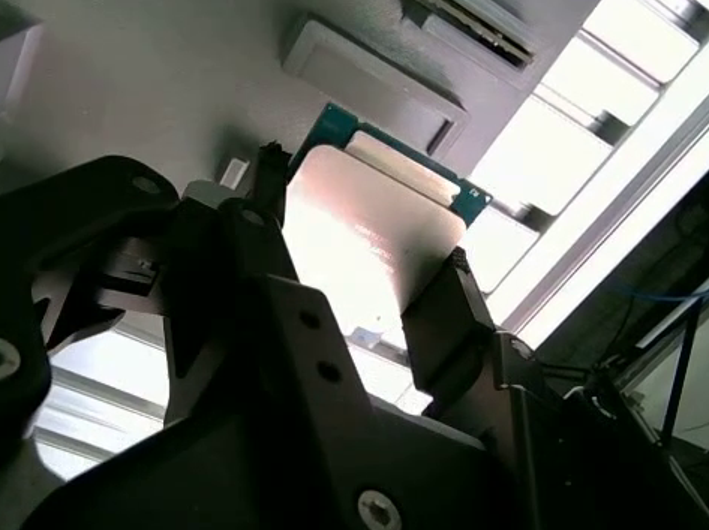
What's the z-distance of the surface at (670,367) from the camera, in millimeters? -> 1243 millimeters
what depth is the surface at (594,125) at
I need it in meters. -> 0.210 meters
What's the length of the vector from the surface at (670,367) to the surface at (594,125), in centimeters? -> 119.9 centimeters
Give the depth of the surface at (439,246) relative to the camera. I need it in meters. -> 0.153 meters
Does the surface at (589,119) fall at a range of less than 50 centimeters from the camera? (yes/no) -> yes
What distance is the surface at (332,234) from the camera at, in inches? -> 5.8 inches
